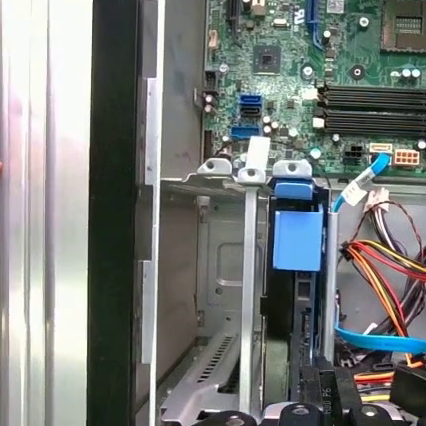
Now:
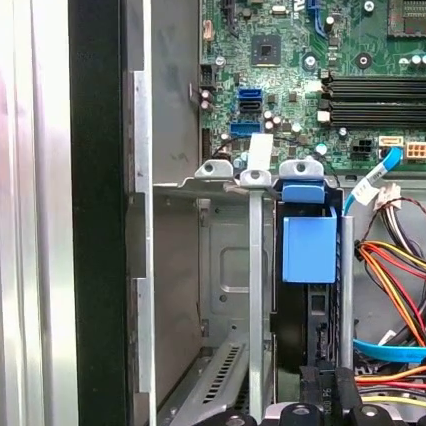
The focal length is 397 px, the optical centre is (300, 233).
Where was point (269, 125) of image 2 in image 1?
[267, 129]
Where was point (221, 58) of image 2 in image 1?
[225, 65]
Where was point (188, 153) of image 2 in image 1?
[191, 153]
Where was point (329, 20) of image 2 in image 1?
[326, 34]
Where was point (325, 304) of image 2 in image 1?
[310, 291]
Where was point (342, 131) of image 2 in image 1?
[335, 137]
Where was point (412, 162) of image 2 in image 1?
[400, 168]
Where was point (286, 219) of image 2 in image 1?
[277, 212]
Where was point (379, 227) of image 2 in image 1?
[367, 228]
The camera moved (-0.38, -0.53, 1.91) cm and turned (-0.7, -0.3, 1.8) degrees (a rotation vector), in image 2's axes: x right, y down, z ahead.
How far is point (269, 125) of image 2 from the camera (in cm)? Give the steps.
Same point in image 1: (267, 129)
Lens distortion: small
With the camera's turn undone = (267, 129) rotated by (0.7, 0.3, -1.8) degrees = (266, 125)
Parallax in x = 266 − 269 = -3 px, too small to triangulate
Estimated depth ≈ 28.1 cm
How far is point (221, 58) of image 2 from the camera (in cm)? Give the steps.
Same point in image 1: (225, 65)
Lens distortion: small
With the camera's turn undone = (225, 65) rotated by (0.7, 0.3, -1.8) degrees = (221, 62)
Parallax in y = 62 − 58 = 4 px, too small to triangulate
Estimated depth ≈ 28.5 cm
